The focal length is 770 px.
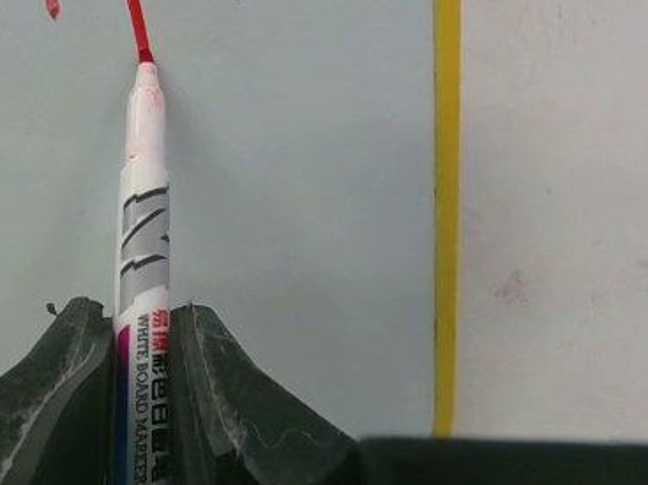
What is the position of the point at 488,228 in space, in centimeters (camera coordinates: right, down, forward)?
(6.3, -0.6, 32.7)

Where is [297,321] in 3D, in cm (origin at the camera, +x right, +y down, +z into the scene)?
(-0.8, 2.2, 21.7)

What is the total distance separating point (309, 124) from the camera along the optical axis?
186mm

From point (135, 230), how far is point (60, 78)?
0.049m

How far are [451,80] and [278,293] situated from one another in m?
0.070

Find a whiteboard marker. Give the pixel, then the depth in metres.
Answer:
(145, 207), 0.137 metres

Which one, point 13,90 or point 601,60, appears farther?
point 601,60

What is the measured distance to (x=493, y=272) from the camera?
0.322 meters

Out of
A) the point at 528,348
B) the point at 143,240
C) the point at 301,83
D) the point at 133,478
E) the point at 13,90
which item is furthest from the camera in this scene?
the point at 528,348

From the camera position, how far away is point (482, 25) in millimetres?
357

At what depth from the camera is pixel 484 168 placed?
33.6 centimetres

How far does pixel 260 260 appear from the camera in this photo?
202mm

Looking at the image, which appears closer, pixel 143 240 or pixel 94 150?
pixel 143 240

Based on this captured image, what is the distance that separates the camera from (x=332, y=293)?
21.5cm

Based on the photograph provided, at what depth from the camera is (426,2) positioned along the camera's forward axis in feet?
0.589

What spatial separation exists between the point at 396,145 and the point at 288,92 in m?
0.032

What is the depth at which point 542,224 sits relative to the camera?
331 mm

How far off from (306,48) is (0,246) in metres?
0.087
